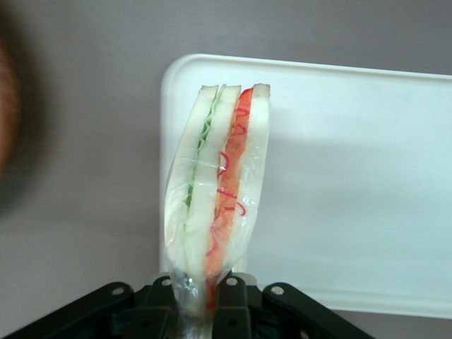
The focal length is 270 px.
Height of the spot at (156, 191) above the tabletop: 0 millimeters
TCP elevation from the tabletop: 133 millimeters
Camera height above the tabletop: 274 millimeters
